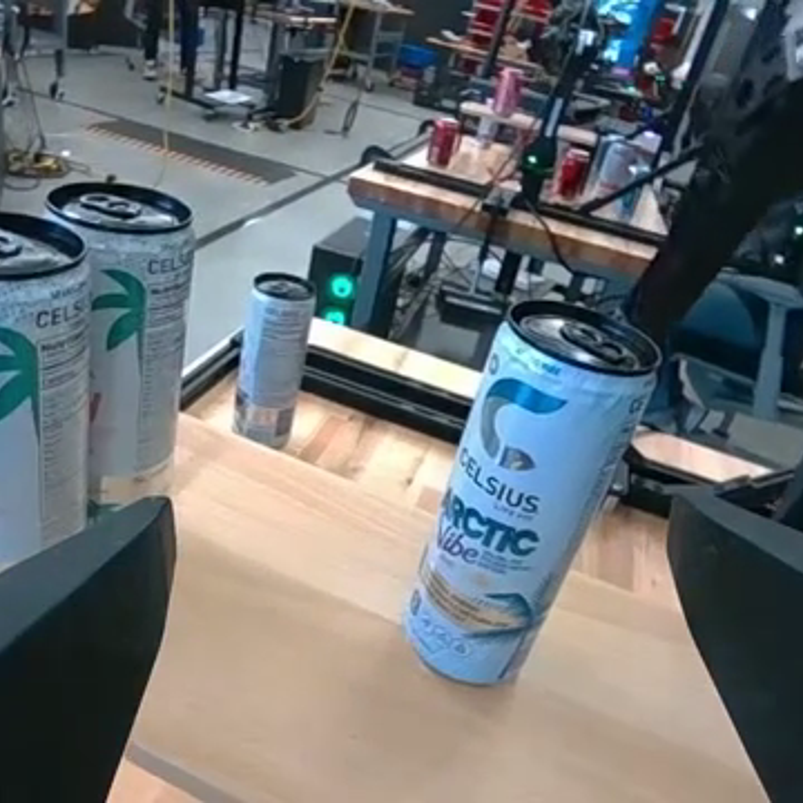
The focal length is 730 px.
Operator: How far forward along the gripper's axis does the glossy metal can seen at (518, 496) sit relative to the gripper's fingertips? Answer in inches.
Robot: Estimated 5.1 inches.
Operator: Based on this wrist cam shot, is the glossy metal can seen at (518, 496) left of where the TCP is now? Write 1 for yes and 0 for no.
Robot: 0
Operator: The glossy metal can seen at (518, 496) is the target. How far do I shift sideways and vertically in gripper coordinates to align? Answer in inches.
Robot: You'd move 1.8 inches right and 2.3 inches down.
